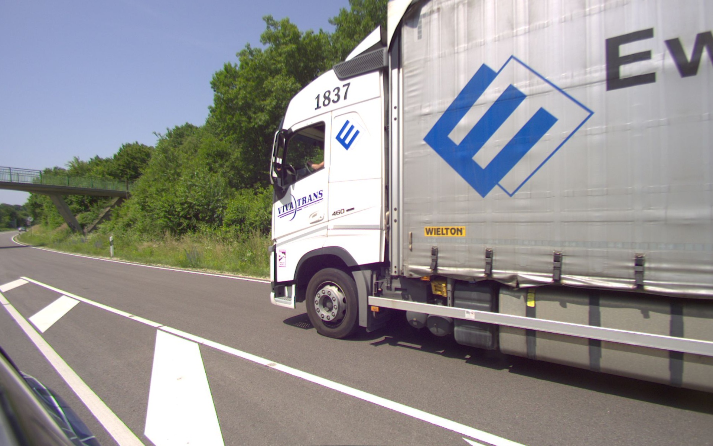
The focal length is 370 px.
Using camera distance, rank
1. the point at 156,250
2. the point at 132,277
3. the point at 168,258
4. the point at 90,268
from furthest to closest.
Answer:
the point at 156,250, the point at 168,258, the point at 90,268, the point at 132,277

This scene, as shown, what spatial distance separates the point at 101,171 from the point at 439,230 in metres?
54.9

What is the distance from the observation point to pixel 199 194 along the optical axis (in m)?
21.4

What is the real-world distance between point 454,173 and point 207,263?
1299 cm

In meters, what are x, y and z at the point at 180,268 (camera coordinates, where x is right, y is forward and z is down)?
(-6.56, 14.27, 1.77)

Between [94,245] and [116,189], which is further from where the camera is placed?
[116,189]

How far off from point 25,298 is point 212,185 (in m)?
14.5

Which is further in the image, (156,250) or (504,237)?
(156,250)

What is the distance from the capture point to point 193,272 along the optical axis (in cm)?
1253

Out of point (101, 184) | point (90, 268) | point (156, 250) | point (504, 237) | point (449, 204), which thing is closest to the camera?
point (504, 237)

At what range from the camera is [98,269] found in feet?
45.7

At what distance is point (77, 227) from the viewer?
39559mm

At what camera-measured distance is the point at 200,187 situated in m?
22.0

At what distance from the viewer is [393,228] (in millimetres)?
4743

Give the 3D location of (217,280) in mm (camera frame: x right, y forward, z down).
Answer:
(-3753, 10425, 1608)

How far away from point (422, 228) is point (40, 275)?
13.9 m

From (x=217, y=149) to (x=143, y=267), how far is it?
24.1 metres

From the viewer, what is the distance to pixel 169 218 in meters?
24.3

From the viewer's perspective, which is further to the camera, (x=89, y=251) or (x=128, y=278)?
(x=89, y=251)

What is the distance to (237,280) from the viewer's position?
1052cm

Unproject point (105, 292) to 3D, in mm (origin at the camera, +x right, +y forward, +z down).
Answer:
(-5854, 8843, 1639)

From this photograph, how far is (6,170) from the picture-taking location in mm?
32778

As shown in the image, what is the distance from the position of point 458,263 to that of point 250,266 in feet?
34.4
